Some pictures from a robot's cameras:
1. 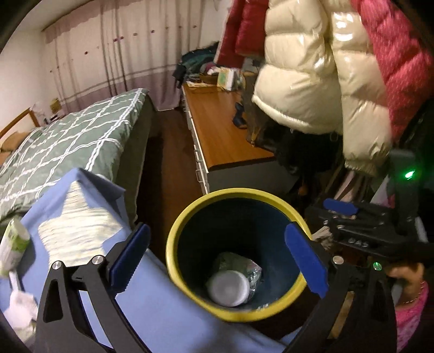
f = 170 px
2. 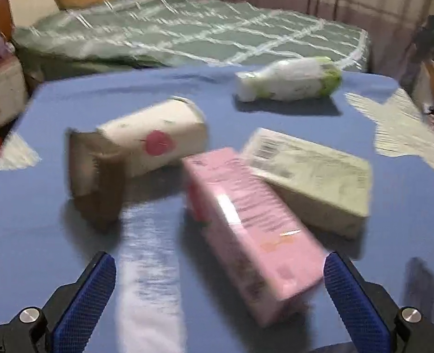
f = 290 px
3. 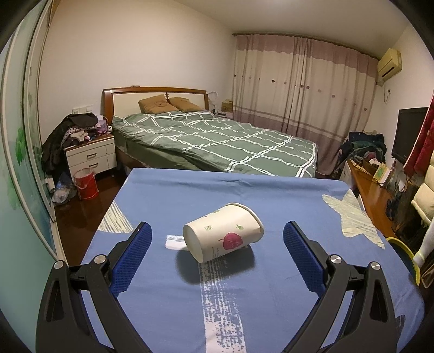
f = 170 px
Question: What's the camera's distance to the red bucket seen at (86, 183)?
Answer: 123.7 cm

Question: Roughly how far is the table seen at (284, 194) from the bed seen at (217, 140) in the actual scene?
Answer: 111.7 cm

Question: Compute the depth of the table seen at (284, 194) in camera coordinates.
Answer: 37.0 cm

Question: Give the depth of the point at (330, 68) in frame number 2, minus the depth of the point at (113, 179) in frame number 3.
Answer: -133.2 cm

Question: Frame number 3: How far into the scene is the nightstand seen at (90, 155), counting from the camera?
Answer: 137.1 cm

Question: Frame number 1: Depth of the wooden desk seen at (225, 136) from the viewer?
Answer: 72.9 cm

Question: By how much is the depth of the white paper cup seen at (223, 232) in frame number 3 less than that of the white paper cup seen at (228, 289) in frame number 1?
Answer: 13.3 cm

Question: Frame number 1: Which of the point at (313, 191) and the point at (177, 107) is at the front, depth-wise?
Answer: the point at (313, 191)

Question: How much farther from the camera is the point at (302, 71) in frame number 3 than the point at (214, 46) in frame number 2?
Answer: 111.6 cm

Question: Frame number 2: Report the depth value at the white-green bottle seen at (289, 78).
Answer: 36.2 cm

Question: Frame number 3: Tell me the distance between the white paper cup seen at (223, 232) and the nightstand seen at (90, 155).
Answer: 178.1 cm

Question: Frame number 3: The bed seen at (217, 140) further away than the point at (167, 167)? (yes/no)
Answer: yes

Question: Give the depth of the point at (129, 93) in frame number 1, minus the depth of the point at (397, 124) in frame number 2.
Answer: 119.7 cm

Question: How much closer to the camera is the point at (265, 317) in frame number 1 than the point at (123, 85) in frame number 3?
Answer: 155.6 cm

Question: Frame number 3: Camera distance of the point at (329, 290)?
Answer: 4.6 cm

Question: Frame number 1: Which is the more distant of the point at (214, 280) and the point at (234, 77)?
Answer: the point at (234, 77)

